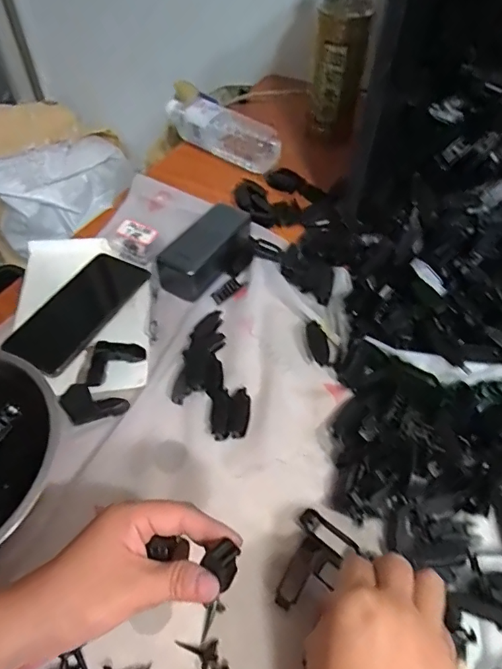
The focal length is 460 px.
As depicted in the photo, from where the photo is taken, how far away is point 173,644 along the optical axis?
0.339 meters

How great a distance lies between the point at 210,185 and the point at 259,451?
0.479 m

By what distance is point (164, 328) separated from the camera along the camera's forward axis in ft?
1.691

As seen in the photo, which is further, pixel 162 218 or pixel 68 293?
pixel 162 218

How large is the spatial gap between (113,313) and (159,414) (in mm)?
138

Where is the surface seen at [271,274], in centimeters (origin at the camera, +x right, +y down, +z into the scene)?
(2.5, -7.3, 56.4)

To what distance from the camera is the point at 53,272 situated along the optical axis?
541 millimetres

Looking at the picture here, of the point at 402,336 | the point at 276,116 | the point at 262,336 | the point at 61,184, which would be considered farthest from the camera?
the point at 61,184

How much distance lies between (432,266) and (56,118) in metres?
0.915

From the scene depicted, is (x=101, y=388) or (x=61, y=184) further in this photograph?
(x=61, y=184)

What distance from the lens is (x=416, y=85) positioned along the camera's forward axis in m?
0.568

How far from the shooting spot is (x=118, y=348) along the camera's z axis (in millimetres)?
484

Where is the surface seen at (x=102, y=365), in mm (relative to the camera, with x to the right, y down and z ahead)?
(-152, 32, 476)

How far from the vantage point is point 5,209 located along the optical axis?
1114mm

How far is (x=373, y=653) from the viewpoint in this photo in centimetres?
24.8

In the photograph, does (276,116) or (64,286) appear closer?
(64,286)

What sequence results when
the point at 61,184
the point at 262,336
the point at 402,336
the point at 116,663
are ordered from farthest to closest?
the point at 61,184, the point at 262,336, the point at 402,336, the point at 116,663

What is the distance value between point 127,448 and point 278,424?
143 mm

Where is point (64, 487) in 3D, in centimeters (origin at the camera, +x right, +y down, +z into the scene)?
(-16.2, 13.4, 40.6)

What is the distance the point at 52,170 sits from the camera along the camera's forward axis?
104.3cm

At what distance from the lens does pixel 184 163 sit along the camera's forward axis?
28.63 inches

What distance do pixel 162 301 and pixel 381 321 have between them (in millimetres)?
246

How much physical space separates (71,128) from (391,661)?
3.725 feet
